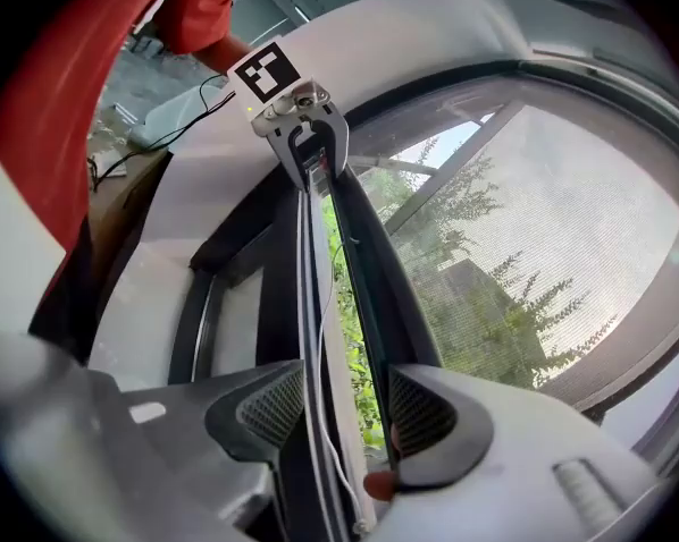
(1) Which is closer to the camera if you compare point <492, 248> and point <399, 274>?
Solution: point <399, 274>
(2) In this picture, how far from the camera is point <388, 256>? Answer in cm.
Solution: 12.2 cm
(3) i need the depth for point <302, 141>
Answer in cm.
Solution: 37.8 cm
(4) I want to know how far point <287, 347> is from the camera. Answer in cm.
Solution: 14.9 cm
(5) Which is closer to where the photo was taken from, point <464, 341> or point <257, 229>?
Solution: point <464, 341>
